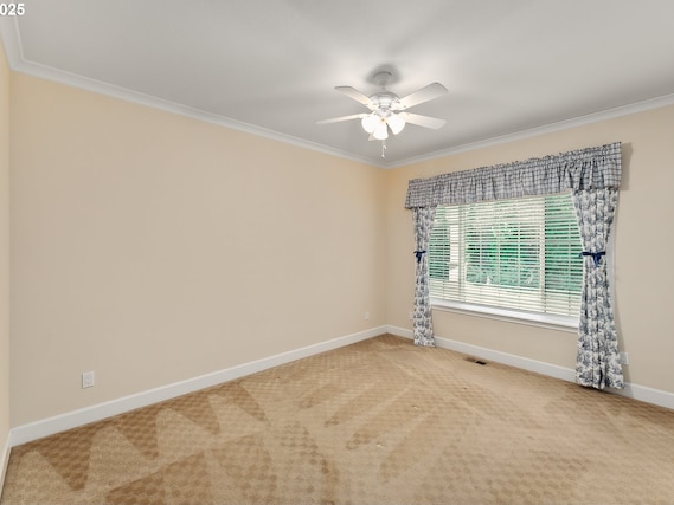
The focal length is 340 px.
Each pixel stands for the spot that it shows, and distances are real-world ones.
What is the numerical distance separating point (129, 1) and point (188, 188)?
1.56m

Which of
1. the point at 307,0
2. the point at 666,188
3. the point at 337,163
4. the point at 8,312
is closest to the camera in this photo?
the point at 307,0

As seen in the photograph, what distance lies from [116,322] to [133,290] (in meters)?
0.27

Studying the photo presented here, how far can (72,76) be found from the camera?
2500 millimetres

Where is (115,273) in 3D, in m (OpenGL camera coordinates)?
(-1.75, -0.17, -2.75)

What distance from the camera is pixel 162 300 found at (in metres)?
3.00

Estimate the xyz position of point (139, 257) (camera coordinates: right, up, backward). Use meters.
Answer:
(-1.63, -0.04, -2.87)

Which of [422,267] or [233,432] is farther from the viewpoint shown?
[422,267]

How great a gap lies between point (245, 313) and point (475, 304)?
2737 millimetres

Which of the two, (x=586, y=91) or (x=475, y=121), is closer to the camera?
(x=586, y=91)

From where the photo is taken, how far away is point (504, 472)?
2.00 meters

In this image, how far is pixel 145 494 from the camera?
1880 mm

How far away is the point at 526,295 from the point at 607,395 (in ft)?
3.78

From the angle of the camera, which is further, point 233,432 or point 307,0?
point 233,432

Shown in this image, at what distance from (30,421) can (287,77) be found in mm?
2999

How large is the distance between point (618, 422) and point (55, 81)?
191 inches

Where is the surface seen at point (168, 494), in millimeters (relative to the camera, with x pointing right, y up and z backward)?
(-913, -1323, -1879)

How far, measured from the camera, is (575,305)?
331 cm

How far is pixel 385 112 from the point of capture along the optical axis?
8.14 ft

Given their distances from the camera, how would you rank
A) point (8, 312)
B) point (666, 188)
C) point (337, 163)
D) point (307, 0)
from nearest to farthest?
1. point (307, 0)
2. point (8, 312)
3. point (666, 188)
4. point (337, 163)

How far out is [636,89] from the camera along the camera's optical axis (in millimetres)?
2540

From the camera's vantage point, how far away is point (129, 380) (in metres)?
2.82

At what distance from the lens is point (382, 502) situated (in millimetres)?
1799
